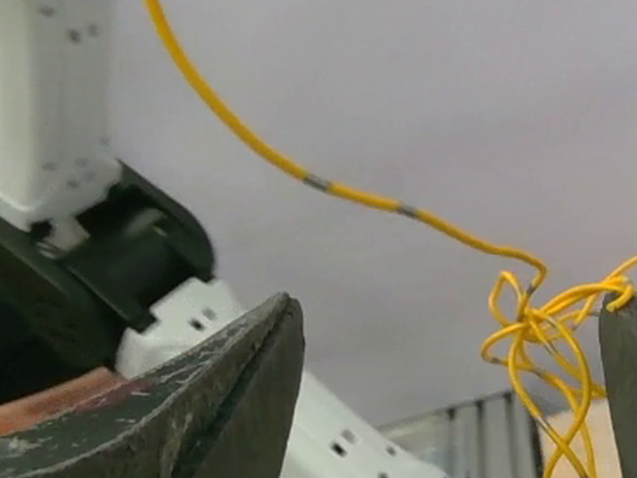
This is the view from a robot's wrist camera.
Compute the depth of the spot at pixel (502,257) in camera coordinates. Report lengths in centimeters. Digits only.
68.4

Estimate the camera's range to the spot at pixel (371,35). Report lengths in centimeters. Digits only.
62.8

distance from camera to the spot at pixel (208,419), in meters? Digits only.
0.100

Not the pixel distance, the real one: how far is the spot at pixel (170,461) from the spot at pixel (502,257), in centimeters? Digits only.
62.5

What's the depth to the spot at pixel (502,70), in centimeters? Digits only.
61.8

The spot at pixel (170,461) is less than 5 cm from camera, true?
no

